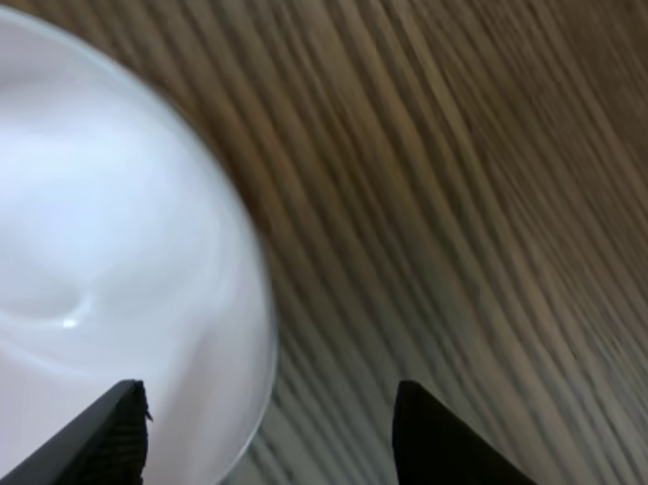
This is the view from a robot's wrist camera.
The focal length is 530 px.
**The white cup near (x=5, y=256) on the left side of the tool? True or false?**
true

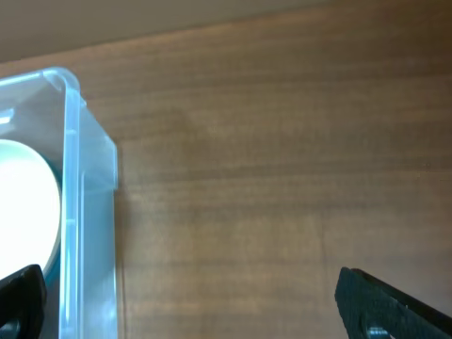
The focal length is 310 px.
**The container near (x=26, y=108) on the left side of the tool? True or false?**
true

